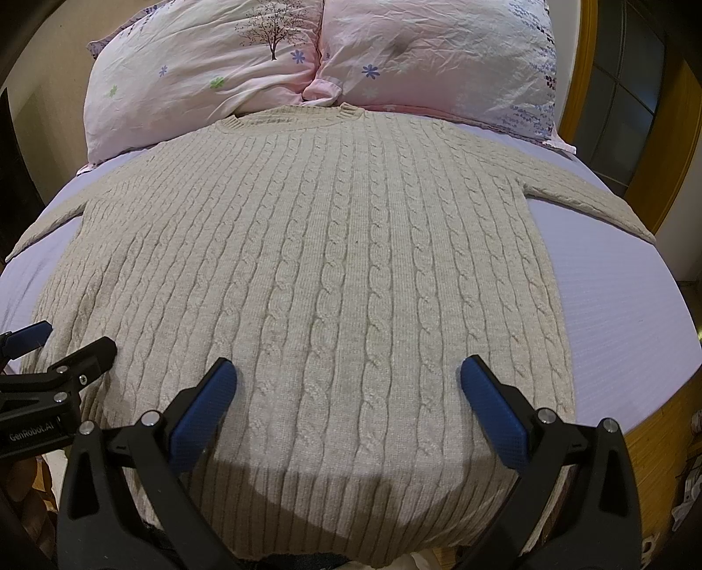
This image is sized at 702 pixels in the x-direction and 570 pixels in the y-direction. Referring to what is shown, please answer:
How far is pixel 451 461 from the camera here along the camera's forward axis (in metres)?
0.093

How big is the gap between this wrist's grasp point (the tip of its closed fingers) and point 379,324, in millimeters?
24

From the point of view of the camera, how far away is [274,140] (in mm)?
272

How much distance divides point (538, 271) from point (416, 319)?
0.100m

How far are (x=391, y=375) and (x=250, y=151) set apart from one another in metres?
0.268

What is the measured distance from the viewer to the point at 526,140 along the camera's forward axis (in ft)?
1.191

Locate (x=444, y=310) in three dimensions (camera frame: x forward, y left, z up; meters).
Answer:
(0.139, -0.051, -0.012)

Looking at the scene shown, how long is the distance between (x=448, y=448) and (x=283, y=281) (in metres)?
0.122

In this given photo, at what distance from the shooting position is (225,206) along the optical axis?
195 millimetres

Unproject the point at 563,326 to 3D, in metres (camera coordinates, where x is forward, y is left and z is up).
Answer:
(0.127, -0.131, -0.024)

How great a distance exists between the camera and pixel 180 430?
64 millimetres

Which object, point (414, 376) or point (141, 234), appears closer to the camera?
point (414, 376)

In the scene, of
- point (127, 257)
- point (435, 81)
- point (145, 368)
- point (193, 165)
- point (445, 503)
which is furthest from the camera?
point (435, 81)

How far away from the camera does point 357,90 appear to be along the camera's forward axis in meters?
0.339

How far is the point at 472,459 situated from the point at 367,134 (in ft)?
1.027

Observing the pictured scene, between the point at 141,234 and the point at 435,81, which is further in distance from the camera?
the point at 435,81

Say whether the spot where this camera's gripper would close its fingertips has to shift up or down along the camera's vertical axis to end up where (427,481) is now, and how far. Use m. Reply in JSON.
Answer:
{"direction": "down", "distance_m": 0.045}

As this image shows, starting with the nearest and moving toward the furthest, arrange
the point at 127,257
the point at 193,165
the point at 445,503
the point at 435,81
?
the point at 445,503 < the point at 127,257 < the point at 193,165 < the point at 435,81

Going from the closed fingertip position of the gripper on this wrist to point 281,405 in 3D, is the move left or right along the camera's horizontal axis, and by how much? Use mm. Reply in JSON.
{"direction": "left", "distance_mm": 32}

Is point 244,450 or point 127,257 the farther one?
point 127,257

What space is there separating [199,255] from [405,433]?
0.536 feet

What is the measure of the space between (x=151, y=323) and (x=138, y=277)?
4.9 cm

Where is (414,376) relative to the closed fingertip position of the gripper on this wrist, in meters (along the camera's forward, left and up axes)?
(-0.011, -0.029, -0.004)

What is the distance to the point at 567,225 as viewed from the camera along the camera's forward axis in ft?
0.666

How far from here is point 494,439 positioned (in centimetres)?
7.8

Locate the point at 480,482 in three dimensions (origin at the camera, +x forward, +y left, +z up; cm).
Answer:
(8.6, -5.7, -8.5)

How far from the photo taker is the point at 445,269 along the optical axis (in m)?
0.155
